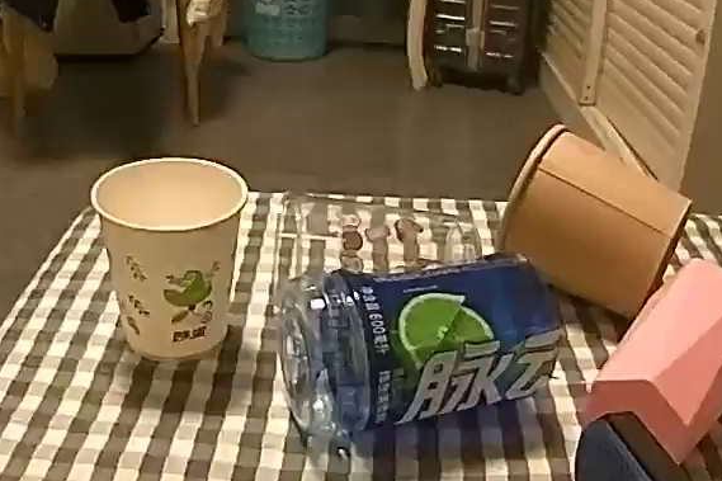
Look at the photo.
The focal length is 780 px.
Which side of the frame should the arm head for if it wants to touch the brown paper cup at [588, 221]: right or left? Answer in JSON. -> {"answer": "right"}
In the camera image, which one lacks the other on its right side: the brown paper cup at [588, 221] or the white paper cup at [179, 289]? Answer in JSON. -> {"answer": "the brown paper cup"}
